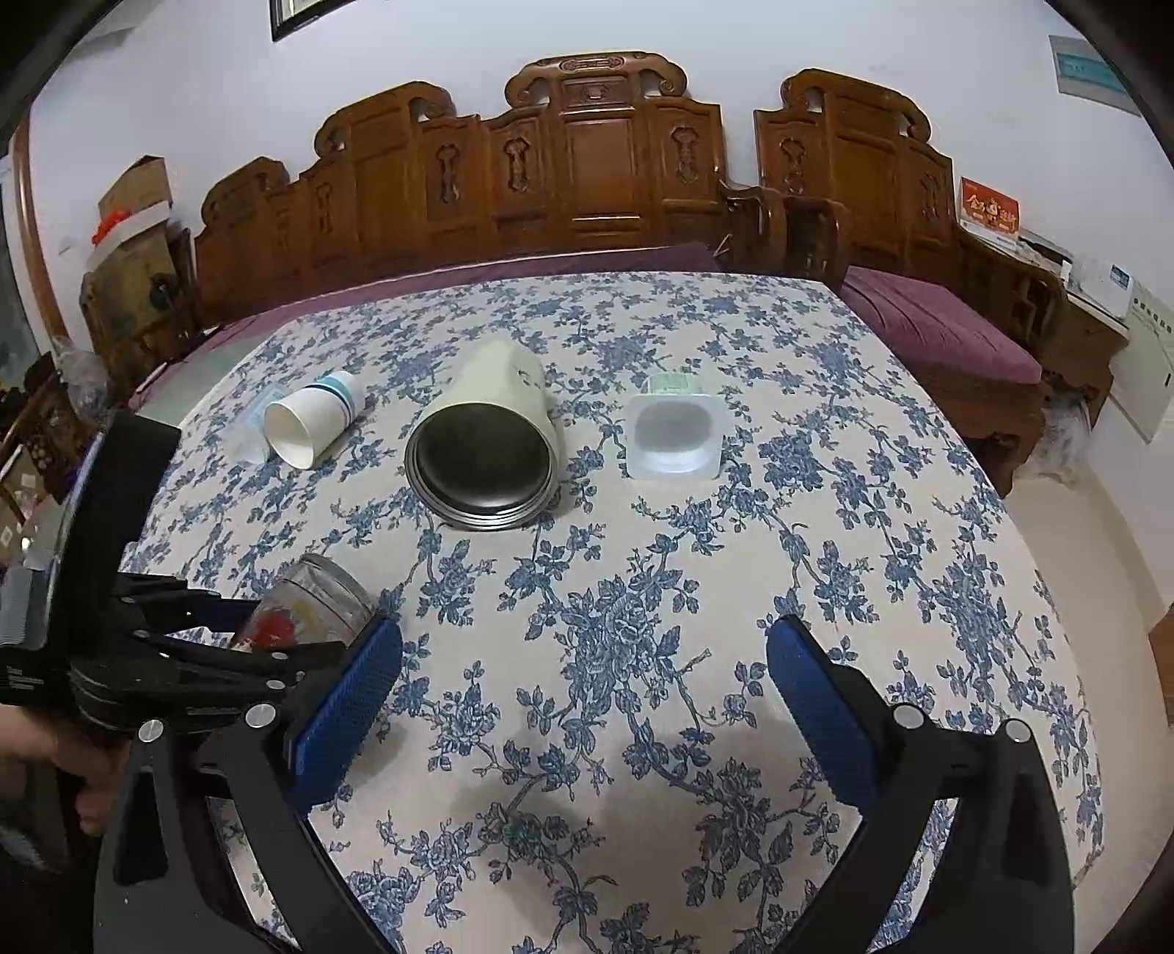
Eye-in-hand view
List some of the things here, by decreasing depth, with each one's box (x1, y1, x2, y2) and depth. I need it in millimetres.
- purple seat cushion: [214, 241, 721, 346]; 1031 mm
- carved wooden sofa: [196, 52, 844, 327]; 1012 mm
- purple seat cushion: [839, 266, 1042, 384]; 690 mm
- white paper cup: [263, 371, 365, 470]; 337 mm
- white paper cup: [404, 340, 561, 530]; 293 mm
- white plastic container: [624, 373, 729, 481]; 285 mm

